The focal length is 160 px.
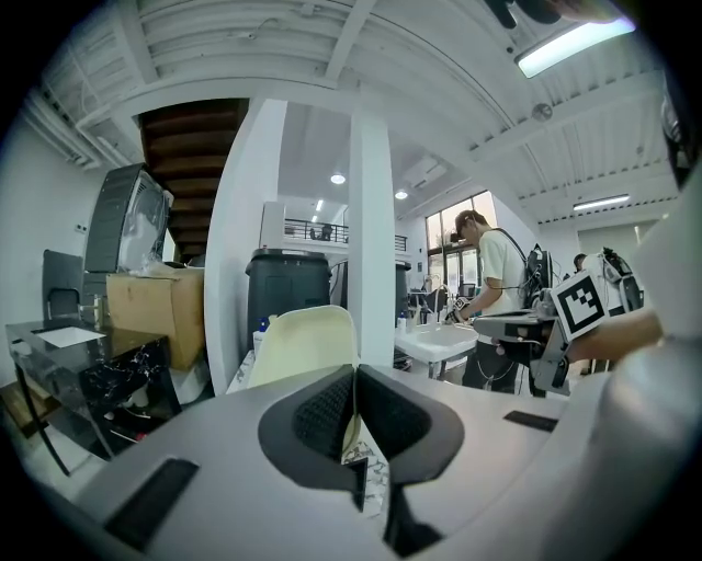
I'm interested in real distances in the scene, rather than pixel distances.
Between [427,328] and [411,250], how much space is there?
5.744 meters

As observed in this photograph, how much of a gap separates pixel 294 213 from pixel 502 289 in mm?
6612

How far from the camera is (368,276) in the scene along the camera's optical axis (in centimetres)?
87.4

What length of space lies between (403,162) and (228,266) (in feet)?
17.668

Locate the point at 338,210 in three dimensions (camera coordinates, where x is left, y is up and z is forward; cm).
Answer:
(55.5, 278.5, 612.9)

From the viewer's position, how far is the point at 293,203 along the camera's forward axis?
216.65 inches

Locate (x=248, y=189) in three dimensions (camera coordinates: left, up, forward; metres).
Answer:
(0.880, 0.791, 1.156)

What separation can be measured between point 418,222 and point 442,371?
6563 millimetres

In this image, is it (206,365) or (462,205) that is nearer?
(206,365)

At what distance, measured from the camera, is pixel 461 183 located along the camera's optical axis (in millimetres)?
4695

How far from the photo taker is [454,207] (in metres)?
5.512

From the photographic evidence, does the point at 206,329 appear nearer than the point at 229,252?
Yes

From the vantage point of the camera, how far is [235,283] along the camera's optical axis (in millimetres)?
1070

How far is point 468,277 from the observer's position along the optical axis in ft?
16.819

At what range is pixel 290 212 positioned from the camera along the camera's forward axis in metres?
5.865

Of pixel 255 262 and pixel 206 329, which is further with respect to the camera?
pixel 255 262

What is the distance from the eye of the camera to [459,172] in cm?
439.1

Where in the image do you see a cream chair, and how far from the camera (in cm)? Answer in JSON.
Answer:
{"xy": [306, 344], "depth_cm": 14.2}
